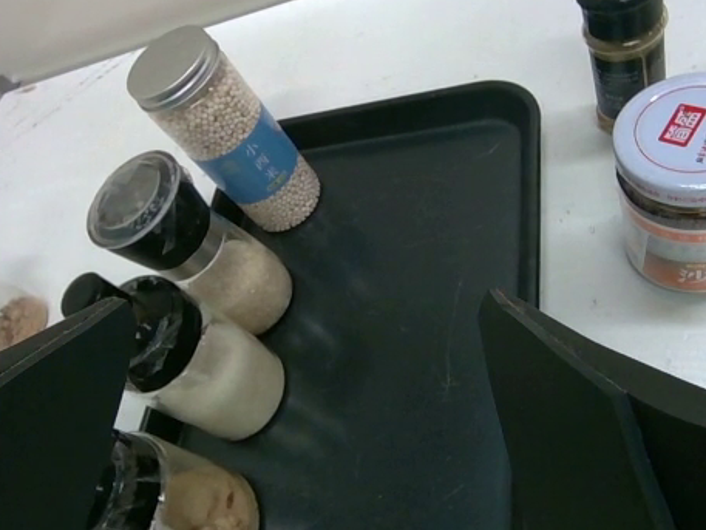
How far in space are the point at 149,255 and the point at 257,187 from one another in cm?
10.2

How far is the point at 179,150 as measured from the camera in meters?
0.549

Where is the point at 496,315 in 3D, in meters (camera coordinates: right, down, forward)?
(0.031, 0.011, 0.136)

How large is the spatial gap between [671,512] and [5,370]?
95 millimetres

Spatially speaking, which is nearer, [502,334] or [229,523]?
[502,334]

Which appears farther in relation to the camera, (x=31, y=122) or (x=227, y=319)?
(x=31, y=122)

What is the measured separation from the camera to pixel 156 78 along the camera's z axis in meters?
0.338

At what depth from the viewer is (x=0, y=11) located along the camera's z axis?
2.380ft

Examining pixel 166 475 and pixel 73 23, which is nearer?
pixel 166 475

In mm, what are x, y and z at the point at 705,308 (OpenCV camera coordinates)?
(173, 21, 305)

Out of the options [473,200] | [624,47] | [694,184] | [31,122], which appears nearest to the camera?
[694,184]

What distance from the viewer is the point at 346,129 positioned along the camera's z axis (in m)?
0.455

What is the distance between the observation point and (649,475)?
74 mm

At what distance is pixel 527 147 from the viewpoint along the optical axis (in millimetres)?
377

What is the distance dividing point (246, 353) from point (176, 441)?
92mm

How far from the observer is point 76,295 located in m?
0.278

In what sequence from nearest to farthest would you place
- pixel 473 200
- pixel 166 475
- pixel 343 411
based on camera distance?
pixel 166 475, pixel 343 411, pixel 473 200

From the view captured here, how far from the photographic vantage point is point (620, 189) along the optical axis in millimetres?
276

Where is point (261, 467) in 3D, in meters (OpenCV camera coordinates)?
(-0.054, 0.119, 0.362)

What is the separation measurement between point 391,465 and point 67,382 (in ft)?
0.814

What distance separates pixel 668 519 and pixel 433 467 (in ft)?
0.859

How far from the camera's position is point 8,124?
733 mm

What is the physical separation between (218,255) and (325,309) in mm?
81
